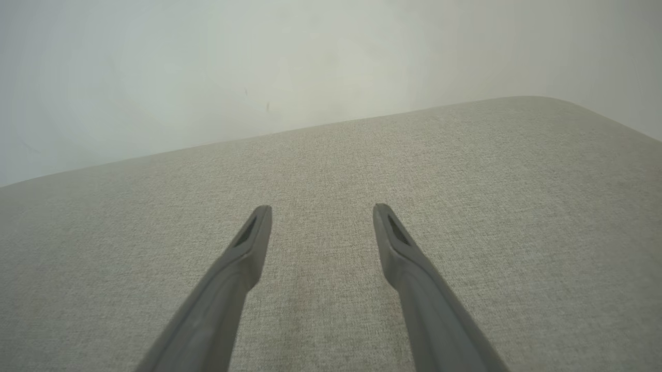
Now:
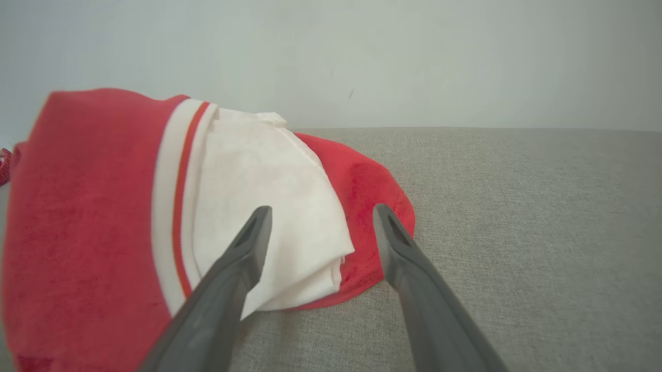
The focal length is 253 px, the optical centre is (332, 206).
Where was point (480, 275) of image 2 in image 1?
[331, 220]
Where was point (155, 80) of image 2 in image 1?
[73, 117]
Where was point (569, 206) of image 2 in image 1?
[409, 163]
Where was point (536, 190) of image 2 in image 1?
[387, 156]
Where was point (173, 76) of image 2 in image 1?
[90, 110]
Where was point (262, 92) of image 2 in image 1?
[182, 114]
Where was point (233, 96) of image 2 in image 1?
[154, 122]
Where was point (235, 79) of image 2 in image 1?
[153, 106]
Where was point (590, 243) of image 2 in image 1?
[416, 185]
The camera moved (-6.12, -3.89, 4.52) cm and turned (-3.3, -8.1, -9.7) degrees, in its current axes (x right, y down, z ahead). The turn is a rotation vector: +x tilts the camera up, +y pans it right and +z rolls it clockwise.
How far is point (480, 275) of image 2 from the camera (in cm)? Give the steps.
In image 1: (331, 220)
Lens distortion: small
Without the rotation = (331, 220) rotated by (3.3, 8.1, 9.7) degrees = (366, 208)
Parallax in x = 366 − 480 = -114 px
Pixels from centre = 366 − 332 = 34 px
Depth = (focal length × move right − pixels from centre × move ahead) ÷ parallax = (253 × (-6.12) − 34 × 4.52) ÷ (-114) = (-1548.36 − 153.68) ÷ (-114) = -1702.04 ÷ (-114) = 14.9 cm
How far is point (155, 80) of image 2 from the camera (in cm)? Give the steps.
In image 1: (73, 117)
Lens distortion: too large to triangulate
Depth ≈ 52.8 cm
